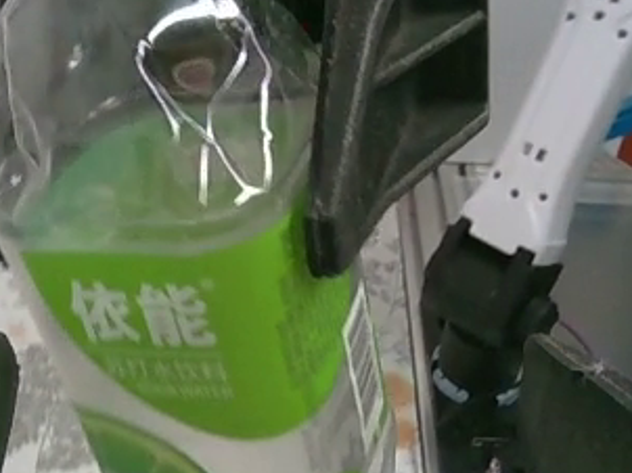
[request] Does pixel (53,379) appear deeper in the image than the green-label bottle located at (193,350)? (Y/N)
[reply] Y.
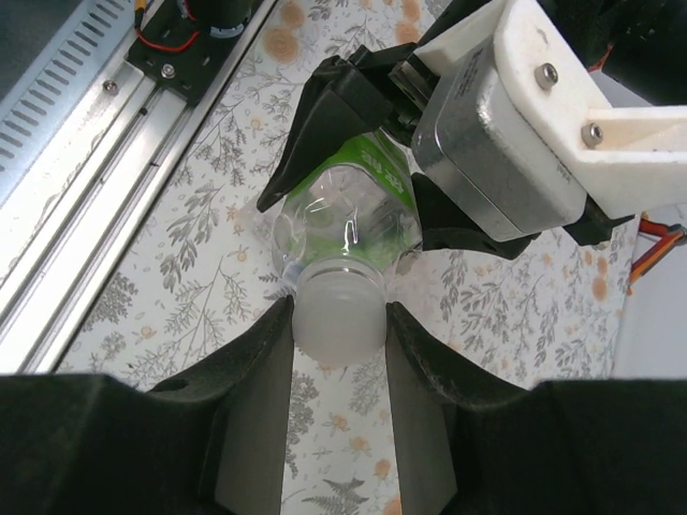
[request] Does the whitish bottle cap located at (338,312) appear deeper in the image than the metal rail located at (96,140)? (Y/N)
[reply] N.
